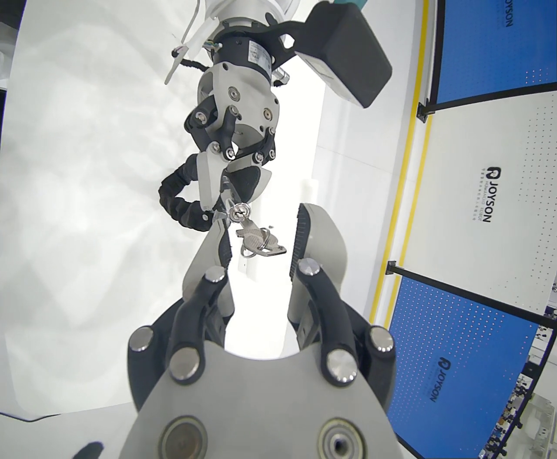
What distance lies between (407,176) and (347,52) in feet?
7.069

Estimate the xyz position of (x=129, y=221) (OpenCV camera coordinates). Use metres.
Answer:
(-0.260, -0.002, 0.383)

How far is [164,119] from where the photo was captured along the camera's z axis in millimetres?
381

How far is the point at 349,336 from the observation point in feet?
0.211

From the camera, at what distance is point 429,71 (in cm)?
178.2

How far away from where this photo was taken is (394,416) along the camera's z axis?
186.6cm

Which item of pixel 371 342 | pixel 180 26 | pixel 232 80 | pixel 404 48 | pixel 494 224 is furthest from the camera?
pixel 404 48

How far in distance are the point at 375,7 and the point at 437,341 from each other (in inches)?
104.83

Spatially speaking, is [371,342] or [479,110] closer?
[371,342]

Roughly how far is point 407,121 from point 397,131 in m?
0.194

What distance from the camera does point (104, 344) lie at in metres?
0.390

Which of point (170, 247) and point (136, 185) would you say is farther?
point (170, 247)

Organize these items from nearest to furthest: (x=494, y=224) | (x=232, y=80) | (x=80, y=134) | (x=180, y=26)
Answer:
(x=232, y=80) → (x=80, y=134) → (x=180, y=26) → (x=494, y=224)

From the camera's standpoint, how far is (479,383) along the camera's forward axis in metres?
1.367

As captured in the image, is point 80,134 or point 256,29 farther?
point 80,134

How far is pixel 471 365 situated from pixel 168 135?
2401mm

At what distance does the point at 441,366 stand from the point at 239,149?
7.897 feet

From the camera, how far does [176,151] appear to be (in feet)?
1.313

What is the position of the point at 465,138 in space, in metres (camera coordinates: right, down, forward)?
(1.609, -0.689, 1.573)

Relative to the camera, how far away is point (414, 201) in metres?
1.950

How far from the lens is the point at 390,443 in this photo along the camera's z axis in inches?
1.71

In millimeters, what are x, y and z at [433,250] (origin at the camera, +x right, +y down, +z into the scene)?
(1455, 247, 1771)

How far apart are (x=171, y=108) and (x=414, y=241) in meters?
2.250
